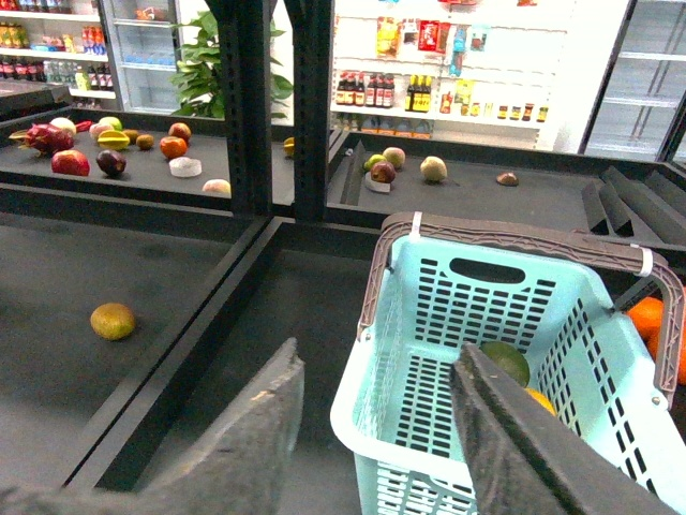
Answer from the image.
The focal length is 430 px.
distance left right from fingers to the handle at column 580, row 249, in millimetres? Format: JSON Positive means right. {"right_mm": 214}
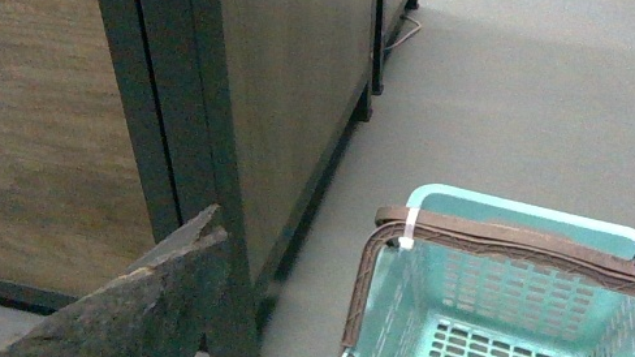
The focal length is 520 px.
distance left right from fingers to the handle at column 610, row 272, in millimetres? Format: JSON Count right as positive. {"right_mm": 162}
